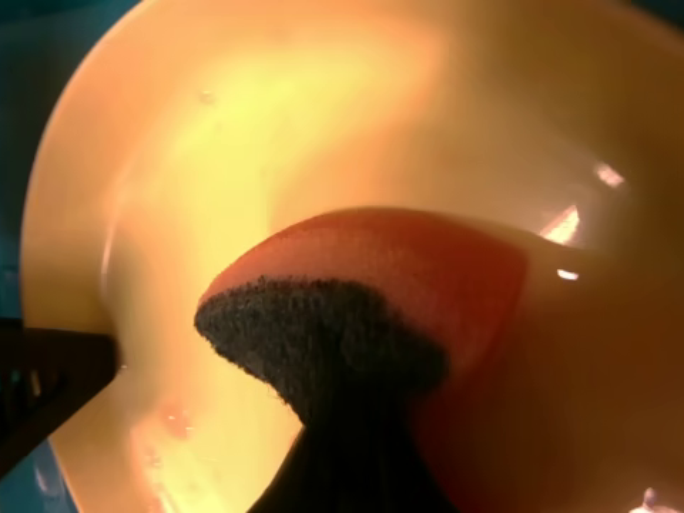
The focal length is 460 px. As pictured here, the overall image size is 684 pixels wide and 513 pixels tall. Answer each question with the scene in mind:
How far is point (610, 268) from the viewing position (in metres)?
0.07

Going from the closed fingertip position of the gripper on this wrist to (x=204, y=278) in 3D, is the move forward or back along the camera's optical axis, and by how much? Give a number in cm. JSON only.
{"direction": "forward", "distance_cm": 2.7}

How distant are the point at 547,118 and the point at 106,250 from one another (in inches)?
4.72

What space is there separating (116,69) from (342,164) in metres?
0.06

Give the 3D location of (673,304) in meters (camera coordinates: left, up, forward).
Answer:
(-0.051, -0.007, 0.069)

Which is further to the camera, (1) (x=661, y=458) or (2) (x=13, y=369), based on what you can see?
(2) (x=13, y=369)

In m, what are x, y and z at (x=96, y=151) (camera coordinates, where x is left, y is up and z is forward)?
(0.063, 0.027, 0.120)

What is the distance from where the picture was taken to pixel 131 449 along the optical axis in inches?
5.90

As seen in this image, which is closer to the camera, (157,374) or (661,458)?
(661,458)

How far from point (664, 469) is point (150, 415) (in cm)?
13.5

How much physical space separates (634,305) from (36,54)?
16.8 cm

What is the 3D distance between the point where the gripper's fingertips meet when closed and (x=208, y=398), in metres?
0.06

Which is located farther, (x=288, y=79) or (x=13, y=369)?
(x=13, y=369)

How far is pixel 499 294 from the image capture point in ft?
0.27

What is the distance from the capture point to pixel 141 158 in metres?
0.12

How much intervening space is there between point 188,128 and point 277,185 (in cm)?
2.6

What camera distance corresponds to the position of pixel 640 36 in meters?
0.06

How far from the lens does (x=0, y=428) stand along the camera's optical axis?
0.12 m

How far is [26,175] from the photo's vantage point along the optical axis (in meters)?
0.16

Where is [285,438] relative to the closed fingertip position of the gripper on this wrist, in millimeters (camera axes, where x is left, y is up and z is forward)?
(16, -12, 23)

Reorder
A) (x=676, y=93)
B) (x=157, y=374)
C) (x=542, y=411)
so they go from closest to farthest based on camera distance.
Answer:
(x=676, y=93) < (x=542, y=411) < (x=157, y=374)

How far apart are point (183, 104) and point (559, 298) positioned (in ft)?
0.29

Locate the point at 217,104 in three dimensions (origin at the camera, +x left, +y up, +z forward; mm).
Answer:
(27, 33, 102)

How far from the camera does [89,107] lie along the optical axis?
0.372ft

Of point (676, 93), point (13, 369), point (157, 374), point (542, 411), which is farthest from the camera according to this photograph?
point (157, 374)

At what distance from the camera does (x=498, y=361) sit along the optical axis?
83 mm

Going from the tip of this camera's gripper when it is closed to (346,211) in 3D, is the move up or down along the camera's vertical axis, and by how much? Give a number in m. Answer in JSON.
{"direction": "up", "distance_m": 0.044}
